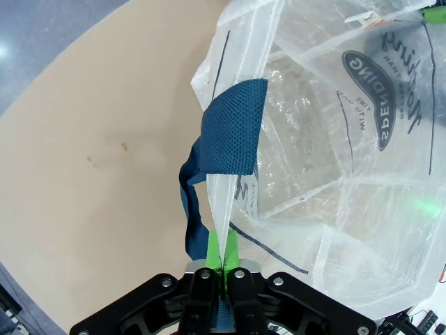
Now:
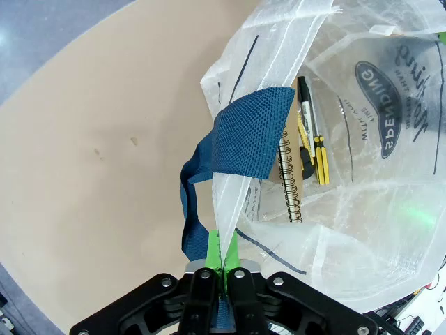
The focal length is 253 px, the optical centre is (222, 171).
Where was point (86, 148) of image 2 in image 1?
[80, 155]
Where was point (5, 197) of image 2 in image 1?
[7, 206]
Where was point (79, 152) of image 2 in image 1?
[73, 160]
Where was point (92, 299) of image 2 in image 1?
[94, 302]
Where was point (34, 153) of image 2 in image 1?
[31, 163]
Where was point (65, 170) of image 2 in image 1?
[61, 178]
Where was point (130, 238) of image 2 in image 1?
[127, 241]
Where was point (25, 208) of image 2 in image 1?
[26, 216]
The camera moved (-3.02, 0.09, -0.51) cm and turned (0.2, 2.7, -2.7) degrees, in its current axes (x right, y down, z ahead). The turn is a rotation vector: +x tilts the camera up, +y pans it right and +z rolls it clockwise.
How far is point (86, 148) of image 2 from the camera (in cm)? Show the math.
Match in image 1: (80, 155)
Lens distortion: too large to triangulate
Depth by eye ≈ 33.7 cm
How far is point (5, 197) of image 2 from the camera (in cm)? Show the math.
Match in image 1: (7, 206)
Lens distortion: too large to triangulate
Depth by eye ≈ 32.3 cm
